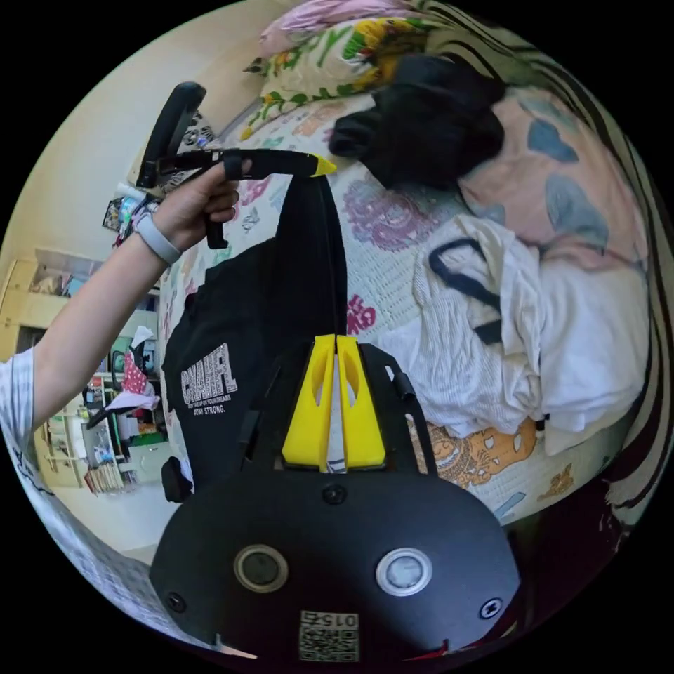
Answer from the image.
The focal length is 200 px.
[request] How do the point at [492, 282] and the point at [361, 250] compare, which is closer to the camera?
[reply] point at [492, 282]
[request] Is the separation between the point at [480, 234] and the camera under 70 mm? Yes or no?
[reply] no
[request] Determine the distance from the point at [492, 282] to the point at [490, 471]. I need it in mm. Roughly is fine. Number only.
[reply] 203
